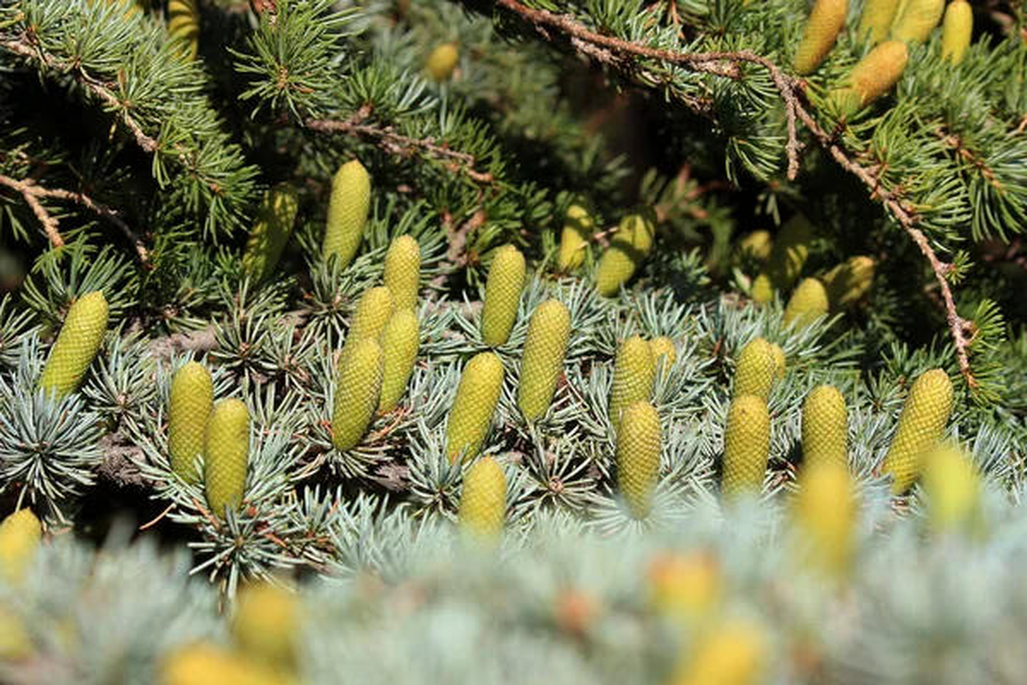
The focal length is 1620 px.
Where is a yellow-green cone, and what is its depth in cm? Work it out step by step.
Pixel: (918, 427)
Opposite edges: (894, 492), (942, 370)
Size in the image = sqrt((942 - 894)^2 + (492 - 370)^2) = 131 px
Real size ≈ 4.3 cm
Depth = focal length * real size / size in the image = 1620 * 4.3 / 131 = 53.2 cm
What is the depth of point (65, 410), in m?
0.531
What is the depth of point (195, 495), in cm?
50.8
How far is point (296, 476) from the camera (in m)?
0.524
